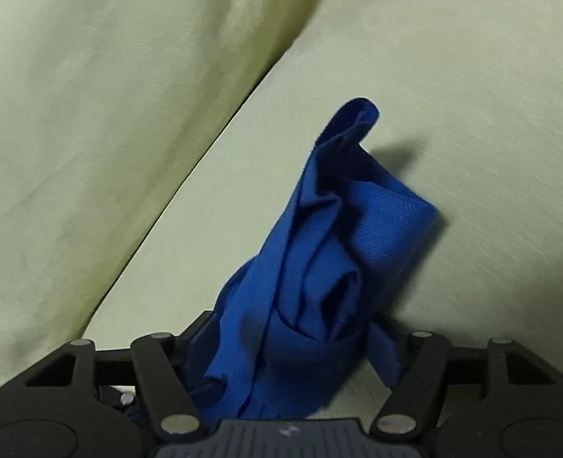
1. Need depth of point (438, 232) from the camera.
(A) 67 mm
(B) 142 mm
B
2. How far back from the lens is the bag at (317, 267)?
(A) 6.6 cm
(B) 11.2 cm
B
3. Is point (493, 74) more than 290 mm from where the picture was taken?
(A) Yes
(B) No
B
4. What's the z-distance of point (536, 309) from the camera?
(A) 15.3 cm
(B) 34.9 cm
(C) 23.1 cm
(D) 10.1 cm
D
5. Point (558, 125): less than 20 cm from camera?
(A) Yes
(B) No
A
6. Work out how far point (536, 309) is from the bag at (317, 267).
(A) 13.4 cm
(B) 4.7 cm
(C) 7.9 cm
C
